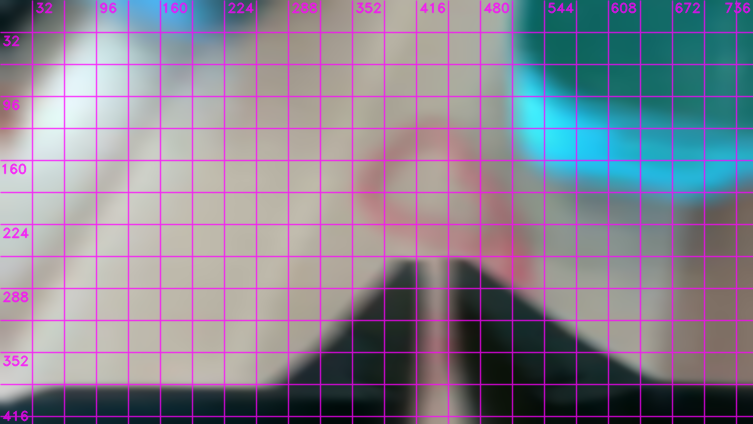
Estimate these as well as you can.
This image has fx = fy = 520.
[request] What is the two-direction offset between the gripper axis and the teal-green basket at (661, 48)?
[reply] right by 106 millimeters / up by 39 millimeters
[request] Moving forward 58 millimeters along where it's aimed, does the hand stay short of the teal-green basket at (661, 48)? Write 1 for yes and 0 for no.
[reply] 1
